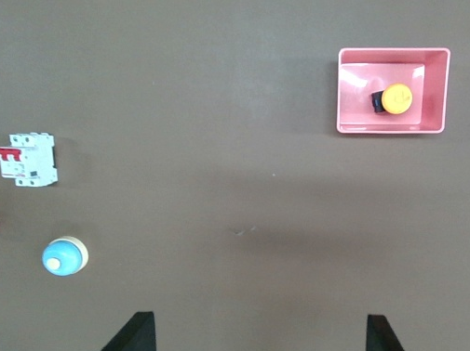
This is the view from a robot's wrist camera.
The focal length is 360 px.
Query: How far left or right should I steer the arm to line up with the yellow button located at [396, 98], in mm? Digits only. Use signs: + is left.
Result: -152
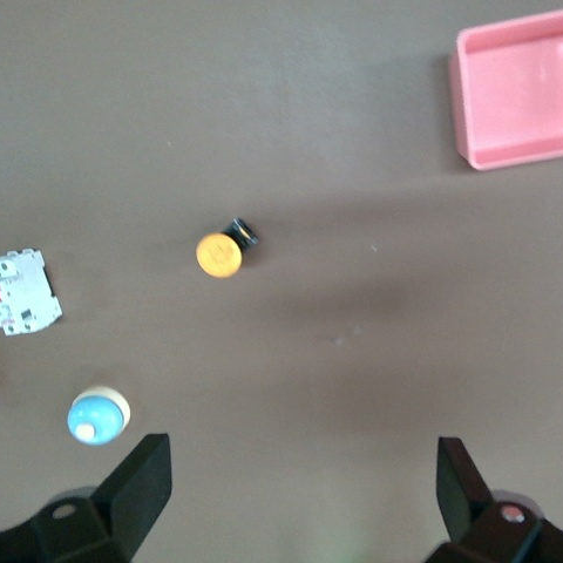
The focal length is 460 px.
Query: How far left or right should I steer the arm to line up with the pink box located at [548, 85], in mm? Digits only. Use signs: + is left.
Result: -215
